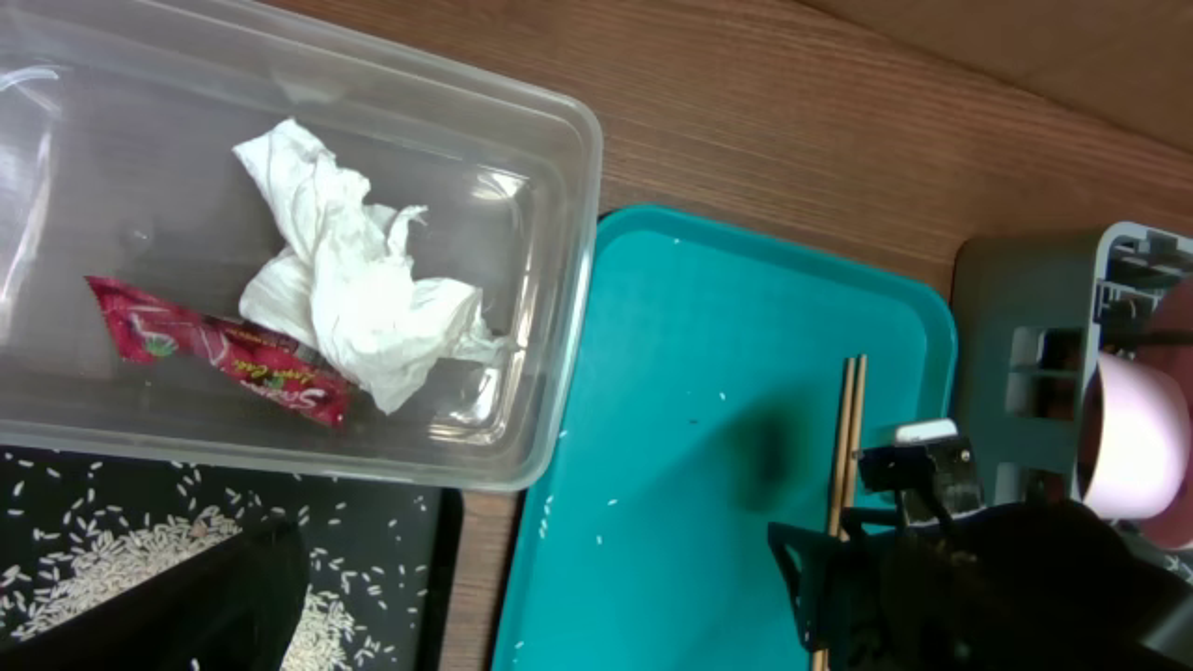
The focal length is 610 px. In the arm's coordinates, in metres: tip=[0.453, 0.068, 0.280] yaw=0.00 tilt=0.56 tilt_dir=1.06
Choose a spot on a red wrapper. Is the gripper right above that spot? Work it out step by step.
Red wrapper: at (159, 328)
Spot straight below the gripper: (459, 403)
Gap right in the picture ≈ -0.149 m
Gap up in the picture ≈ 0.041 m
Picture right, in the arm's axes = (cos(yaw), sin(yaw)) = (cos(0.00), sin(0.00)) = (1.000, 0.000)
Picture up, in the arm's axes = (-sin(yaw), cos(yaw)) = (0.000, 1.000)
Move = gap right × picture right + gap up × picture up = -0.149 × (1.000, 0.000) + 0.041 × (0.000, 1.000) = (-0.149, 0.041) m
Goal = tip + move = (0.453, 0.068) + (-0.149, 0.041) = (0.304, 0.109) m
Length of the move = √((-0.149)² + 0.041²) = 0.155 m
Lined up (within 0.02 m)? 0.155 ≥ 0.02, so no
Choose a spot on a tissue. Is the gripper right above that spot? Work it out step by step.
Tissue: at (332, 291)
Spot straight below the gripper: (459, 403)
Gap right in the picture ≈ -0.066 m
Gap up in the picture ≈ 0.060 m
Picture right, in the arm's axes = (cos(yaw), sin(yaw)) = (cos(0.00), sin(0.00)) = (1.000, 0.000)
Picture up, in the arm's axes = (-sin(yaw), cos(yaw)) = (0.000, 1.000)
Move = gap right × picture right + gap up × picture up = -0.066 × (1.000, 0.000) + 0.060 × (0.000, 1.000) = (-0.066, 0.060) m
Goal = tip + move = (0.453, 0.068) + (-0.066, 0.060) = (0.387, 0.128) m
Length of the move = √((-0.066)² + 0.060²) = 0.089 m
Lined up (within 0.02 m)? 0.089 ≥ 0.02, so no
